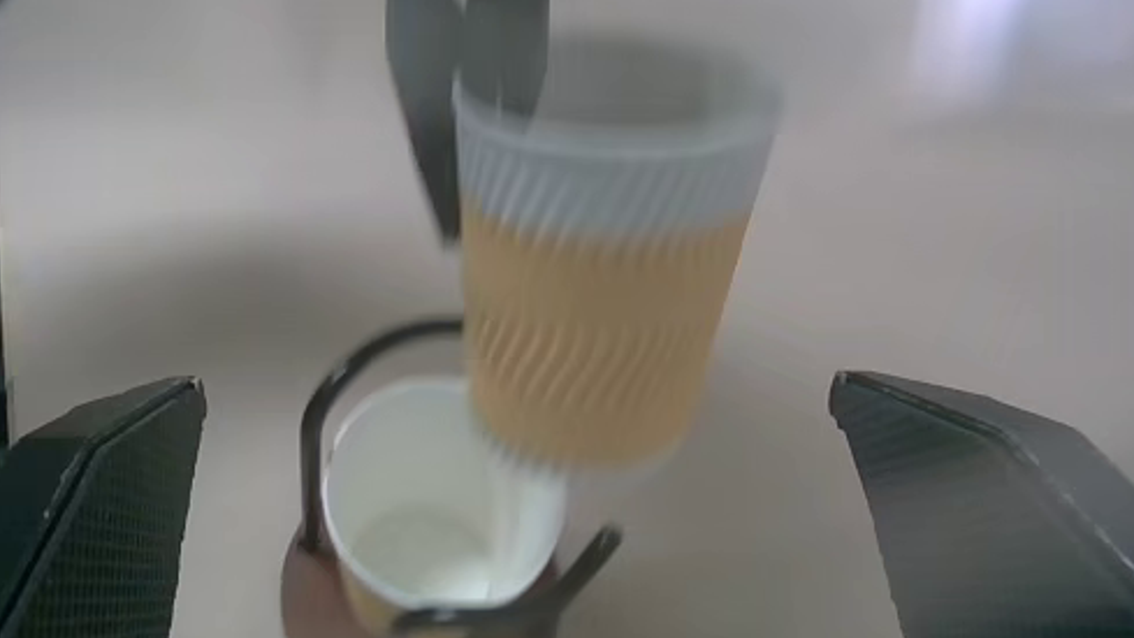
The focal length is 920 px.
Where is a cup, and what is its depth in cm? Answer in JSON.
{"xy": [608, 205], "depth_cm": 15.6}
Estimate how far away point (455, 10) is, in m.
0.180
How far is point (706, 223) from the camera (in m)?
0.162
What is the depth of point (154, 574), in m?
0.085
